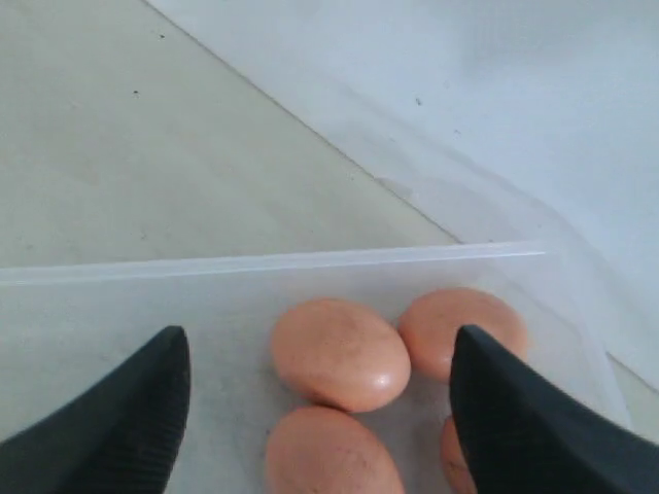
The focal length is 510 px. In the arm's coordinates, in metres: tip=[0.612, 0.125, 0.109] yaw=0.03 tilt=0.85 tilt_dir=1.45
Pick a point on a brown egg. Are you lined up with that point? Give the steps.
Brown egg: at (337, 352)
Spot straight below the gripper: (275, 418)
Error right in the picture ≈ 0.018 m
Error up in the picture ≈ 0.018 m
Picture right, in the arm's axes = (cos(yaw), sin(yaw)) = (cos(0.03), sin(0.03)) = (1.000, 0.030)
Picture up, in the arm's axes = (-sin(yaw), cos(yaw)) = (-0.030, 1.000)
Move = error right · picture right + error up · picture up = 0.018 · (1.000, 0.030) + 0.018 · (-0.030, 1.000) = (0.017, 0.019) m
Target = tip + move = (0.612, 0.125) + (0.017, 0.019) = (0.629, 0.144) m
Length of the move = √(0.017² + 0.019²) = 0.025 m
Lined up (within 0.02 m)? 0.025 ≥ 0.02, so no
